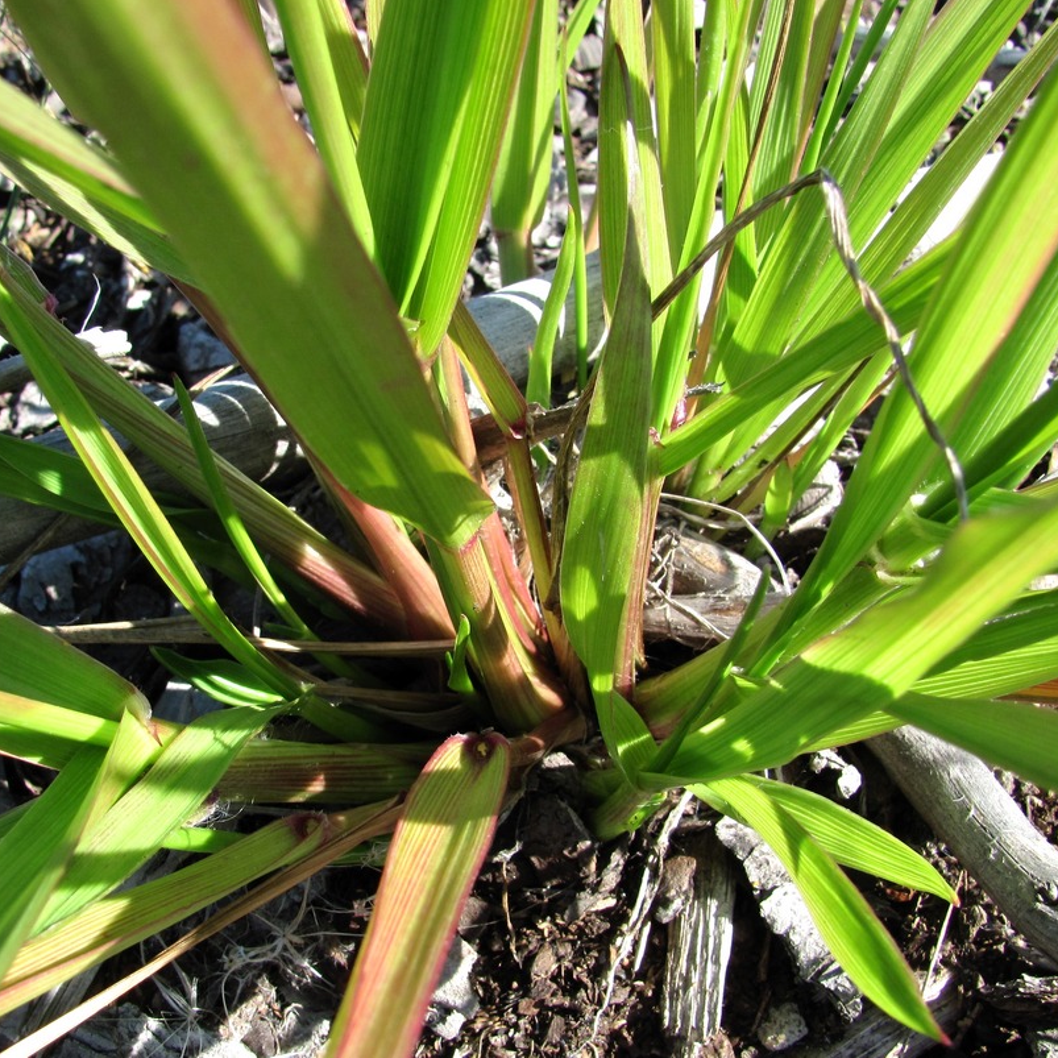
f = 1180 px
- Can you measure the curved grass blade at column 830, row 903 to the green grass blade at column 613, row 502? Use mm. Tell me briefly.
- About 90 mm.
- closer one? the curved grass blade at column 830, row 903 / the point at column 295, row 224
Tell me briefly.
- The point at column 295, row 224.
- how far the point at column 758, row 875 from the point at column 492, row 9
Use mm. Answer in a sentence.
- That's roughly 218 mm.
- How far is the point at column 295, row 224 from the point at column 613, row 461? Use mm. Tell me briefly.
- 83 mm
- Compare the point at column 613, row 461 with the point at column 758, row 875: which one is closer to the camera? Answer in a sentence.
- The point at column 613, row 461 sits closer.
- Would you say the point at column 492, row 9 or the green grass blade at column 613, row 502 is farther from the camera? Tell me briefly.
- The green grass blade at column 613, row 502.
